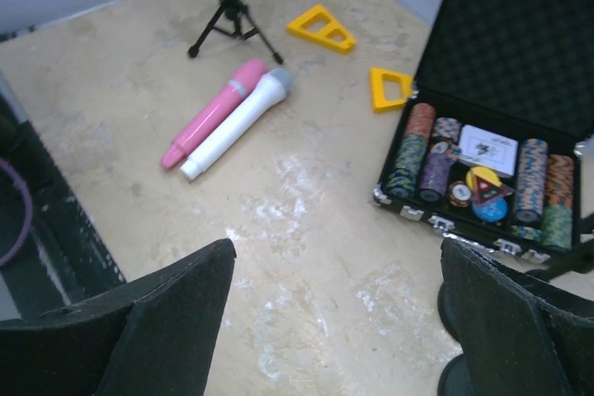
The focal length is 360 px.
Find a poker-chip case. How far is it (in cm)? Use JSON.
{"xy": [530, 65], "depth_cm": 53.8}
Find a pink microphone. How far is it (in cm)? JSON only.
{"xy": [247, 76], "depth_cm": 57.9}
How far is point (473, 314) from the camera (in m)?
0.113
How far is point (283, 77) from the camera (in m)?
0.582
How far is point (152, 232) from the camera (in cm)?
49.0
